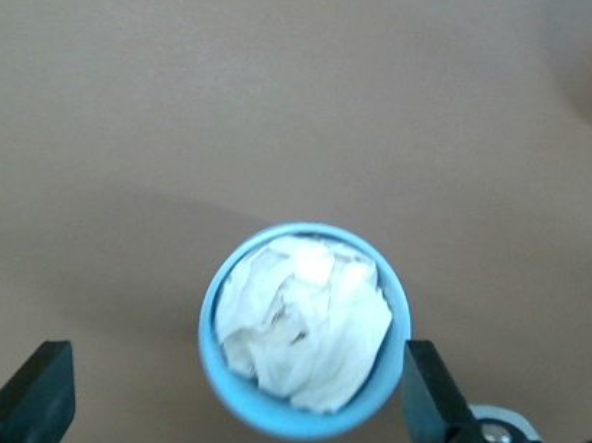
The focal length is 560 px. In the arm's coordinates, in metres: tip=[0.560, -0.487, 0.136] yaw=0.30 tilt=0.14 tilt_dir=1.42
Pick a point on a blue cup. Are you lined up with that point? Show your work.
Blue cup: at (267, 414)
Where the gripper would land: (240, 298)
Offset right in the image: about 0.009 m
Offset up in the image: about -0.044 m
Image right, in the arm's axes = (cos(yaw), sin(yaw)) = (cos(0.30), sin(0.30)) = (0.955, 0.296)
Image up, in the arm's axes = (-sin(yaw), cos(yaw)) = (-0.296, 0.955)
Move = offset right * image right + offset up * image up = 0.009 * (0.955, 0.296) + (-0.044) * (-0.296, 0.955) = (0.022, -0.039) m
Target = tip + move = (0.560, -0.487) + (0.022, -0.039) = (0.582, -0.526) m
Distance to move = sqrt(0.022^2 + (-0.039)^2) = 0.045 m
Lined up (within 0.02 m)? 0.045 >= 0.02, so no
